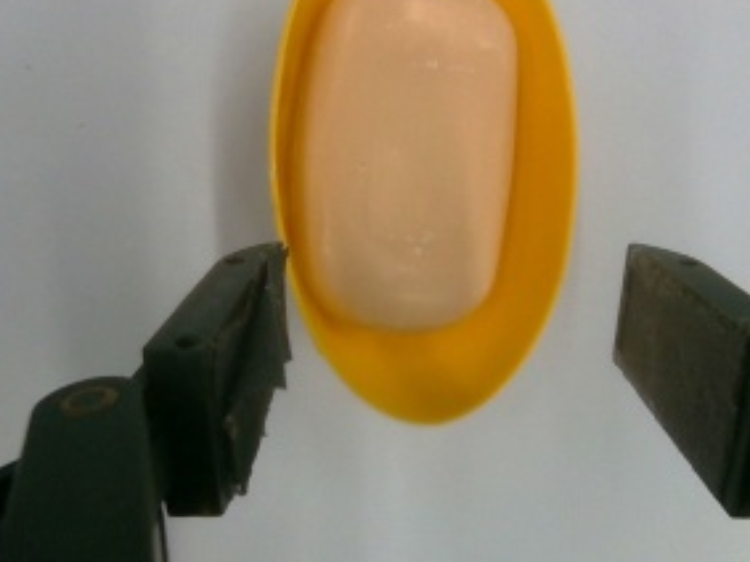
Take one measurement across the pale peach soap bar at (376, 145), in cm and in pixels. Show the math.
Actual size ≈ 5.8 cm
Opposite edges: (301, 139), (512, 157)
Apparent size = √((512 - 301)² + (157 - 139)²) = 212 px
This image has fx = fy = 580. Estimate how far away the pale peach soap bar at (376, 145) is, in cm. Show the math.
Depth = focal length · actual size / apparent size = 580 · 5.8 / 212 = 15.9 cm
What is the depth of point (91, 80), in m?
0.166
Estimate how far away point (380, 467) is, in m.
0.200
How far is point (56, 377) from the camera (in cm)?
17.0
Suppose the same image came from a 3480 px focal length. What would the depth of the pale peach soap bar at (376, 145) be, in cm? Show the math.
Depth = focal length · actual size / apparent size = 3480 · 5.8 / 212 = 95.2 cm
